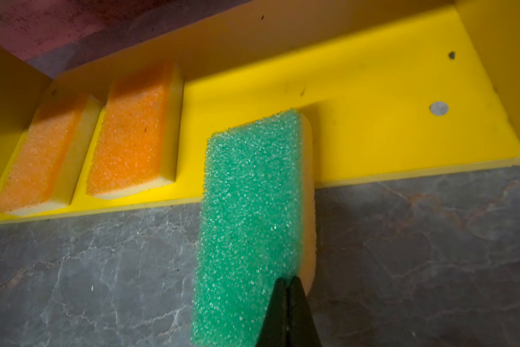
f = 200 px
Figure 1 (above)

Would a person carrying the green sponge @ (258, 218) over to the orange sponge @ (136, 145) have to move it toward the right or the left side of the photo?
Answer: left
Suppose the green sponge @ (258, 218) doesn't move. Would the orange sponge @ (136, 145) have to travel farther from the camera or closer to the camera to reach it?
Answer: closer
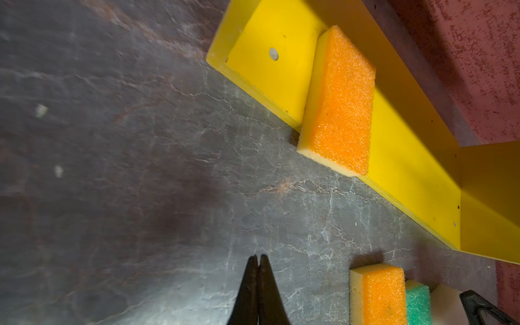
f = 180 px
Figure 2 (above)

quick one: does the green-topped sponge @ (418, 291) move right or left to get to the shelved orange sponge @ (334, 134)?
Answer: left
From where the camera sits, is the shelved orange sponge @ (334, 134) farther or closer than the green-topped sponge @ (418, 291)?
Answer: closer
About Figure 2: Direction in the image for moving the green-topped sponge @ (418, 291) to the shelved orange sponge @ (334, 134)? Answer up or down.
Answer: up
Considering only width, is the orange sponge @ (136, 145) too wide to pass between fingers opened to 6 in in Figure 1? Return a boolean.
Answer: false
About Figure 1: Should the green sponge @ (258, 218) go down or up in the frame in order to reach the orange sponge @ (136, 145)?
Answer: up
